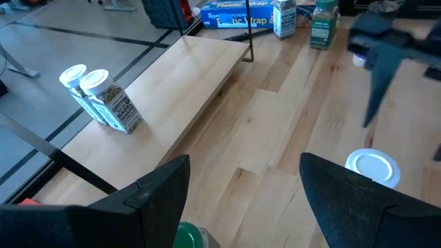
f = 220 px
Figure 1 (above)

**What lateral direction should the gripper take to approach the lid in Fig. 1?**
Right.

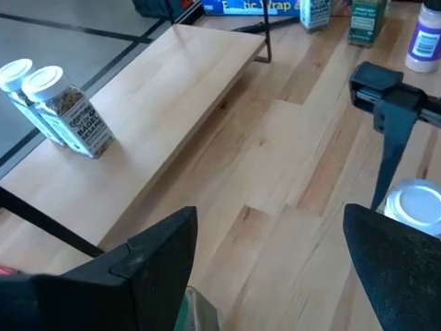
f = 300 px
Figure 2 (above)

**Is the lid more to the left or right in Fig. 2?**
Left.

